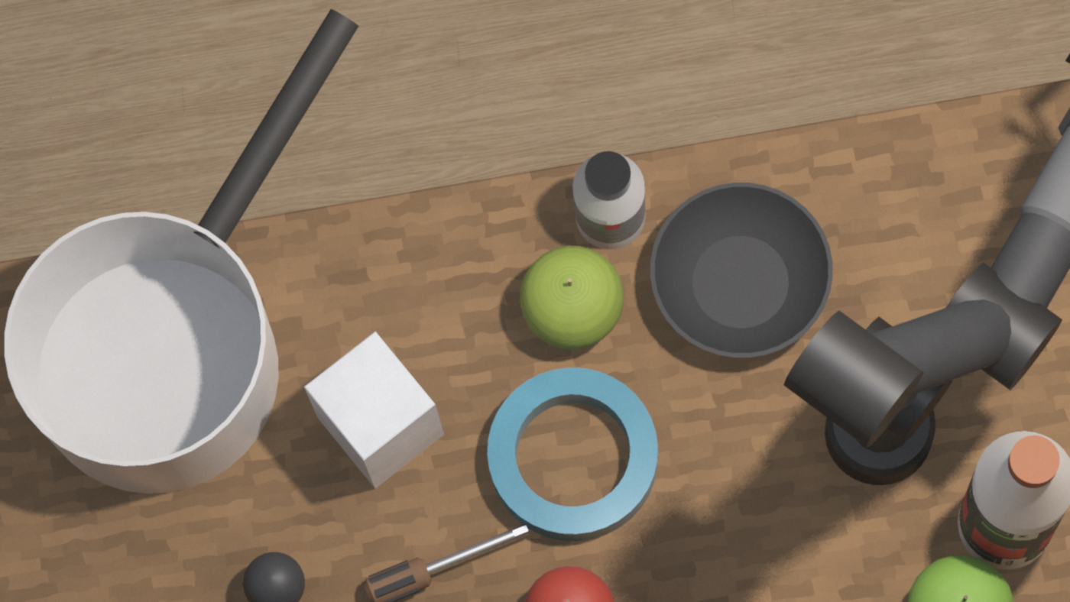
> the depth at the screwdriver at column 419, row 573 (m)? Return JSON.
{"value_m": 2.18}
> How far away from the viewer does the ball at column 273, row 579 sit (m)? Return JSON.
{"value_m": 2.17}
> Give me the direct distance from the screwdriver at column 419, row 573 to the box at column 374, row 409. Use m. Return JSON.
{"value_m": 0.12}
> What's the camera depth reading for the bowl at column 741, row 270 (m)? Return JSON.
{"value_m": 2.25}
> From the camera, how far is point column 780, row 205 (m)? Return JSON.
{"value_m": 2.23}
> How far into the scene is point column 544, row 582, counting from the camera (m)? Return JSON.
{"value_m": 2.15}
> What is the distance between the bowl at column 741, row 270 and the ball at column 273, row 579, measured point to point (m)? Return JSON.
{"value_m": 0.38}
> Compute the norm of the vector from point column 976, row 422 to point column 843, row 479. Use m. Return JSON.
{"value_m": 0.10}
